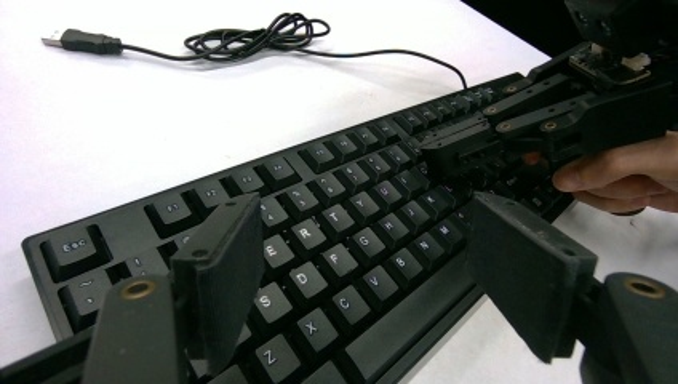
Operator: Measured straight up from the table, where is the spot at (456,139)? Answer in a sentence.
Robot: Its height is 4.9 centimetres.
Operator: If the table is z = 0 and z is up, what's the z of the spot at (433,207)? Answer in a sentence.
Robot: It's 2.1 centimetres up.
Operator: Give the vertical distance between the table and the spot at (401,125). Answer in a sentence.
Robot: Its height is 1.8 centimetres.
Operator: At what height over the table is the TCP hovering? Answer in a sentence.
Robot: The drop is 7.4 centimetres.
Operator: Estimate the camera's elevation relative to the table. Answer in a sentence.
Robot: The camera is at 15.9 centimetres.
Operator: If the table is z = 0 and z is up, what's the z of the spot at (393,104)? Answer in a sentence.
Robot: It's 0.0 centimetres up.
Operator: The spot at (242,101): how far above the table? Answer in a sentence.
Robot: It's 0.0 centimetres up.
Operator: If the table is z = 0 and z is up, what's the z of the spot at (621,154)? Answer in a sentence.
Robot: Its height is 8.1 centimetres.
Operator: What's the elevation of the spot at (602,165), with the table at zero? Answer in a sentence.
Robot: Its height is 7.3 centimetres.
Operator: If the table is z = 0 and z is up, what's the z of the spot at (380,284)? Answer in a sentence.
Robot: Its height is 2.0 centimetres.
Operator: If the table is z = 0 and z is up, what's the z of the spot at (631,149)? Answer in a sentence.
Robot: It's 8.5 centimetres up.
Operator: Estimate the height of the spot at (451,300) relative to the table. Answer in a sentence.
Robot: It's 1.8 centimetres up.
